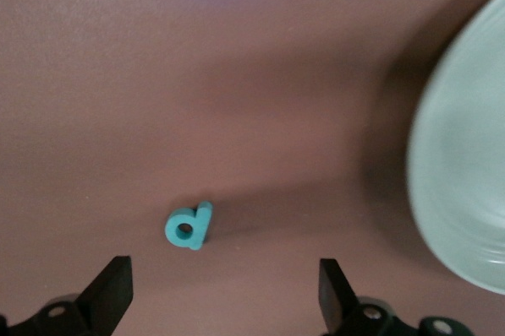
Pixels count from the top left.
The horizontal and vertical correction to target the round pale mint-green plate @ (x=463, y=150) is 13.1 centimetres right and 5.5 centimetres up.
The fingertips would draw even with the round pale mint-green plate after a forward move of 2.5 centimetres.
